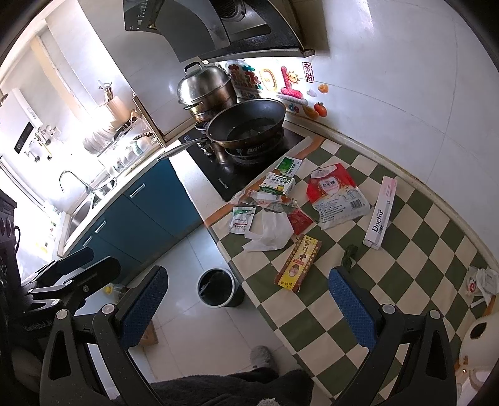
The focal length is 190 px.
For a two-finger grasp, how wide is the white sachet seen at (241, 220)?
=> 6.6 centimeters
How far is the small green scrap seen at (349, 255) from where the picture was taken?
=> 40.3 centimeters
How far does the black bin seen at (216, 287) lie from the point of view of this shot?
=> 112.4 centimeters
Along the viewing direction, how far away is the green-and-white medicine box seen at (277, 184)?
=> 59.7 centimeters
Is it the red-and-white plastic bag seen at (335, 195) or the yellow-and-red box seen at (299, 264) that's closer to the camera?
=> The yellow-and-red box
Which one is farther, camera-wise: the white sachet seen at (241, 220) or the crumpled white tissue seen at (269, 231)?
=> The white sachet
